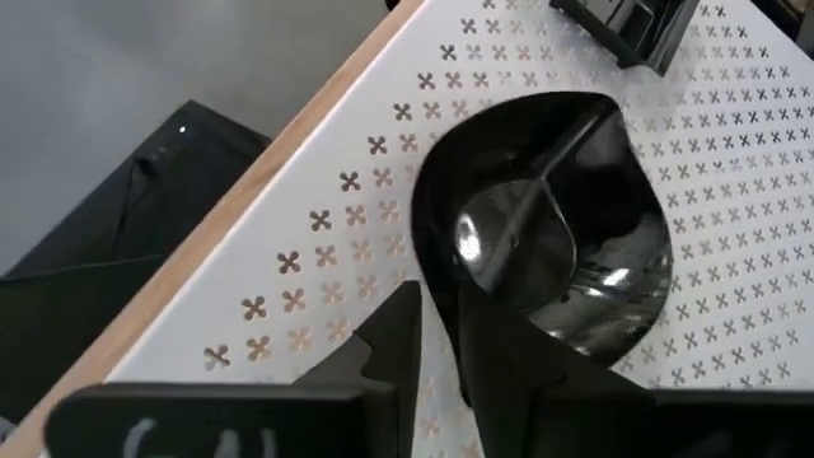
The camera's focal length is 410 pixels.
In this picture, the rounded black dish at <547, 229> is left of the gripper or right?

I'm going with right.

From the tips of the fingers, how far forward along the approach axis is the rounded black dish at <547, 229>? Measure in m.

Roughly 0.040 meters.

